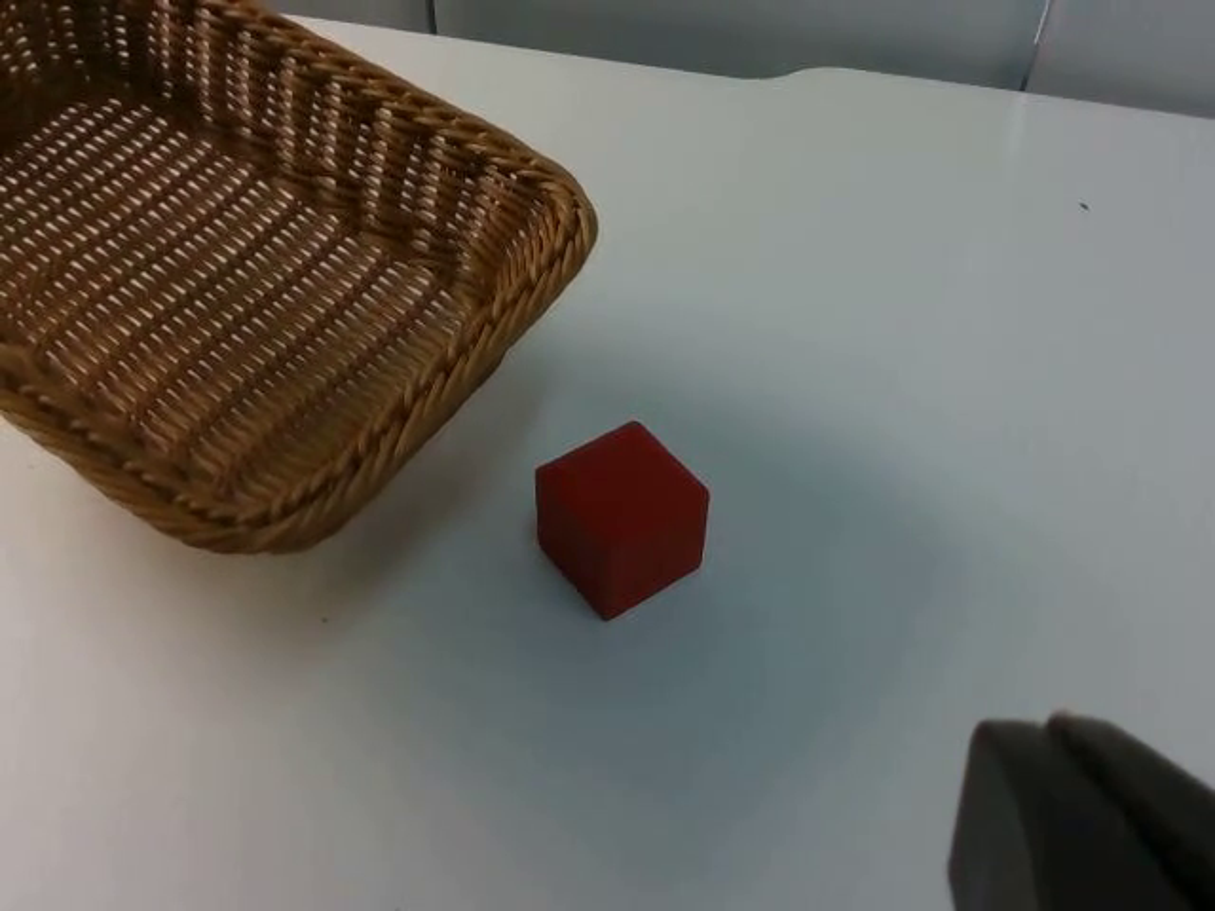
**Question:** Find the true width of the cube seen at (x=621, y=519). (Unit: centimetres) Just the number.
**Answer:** 7.1

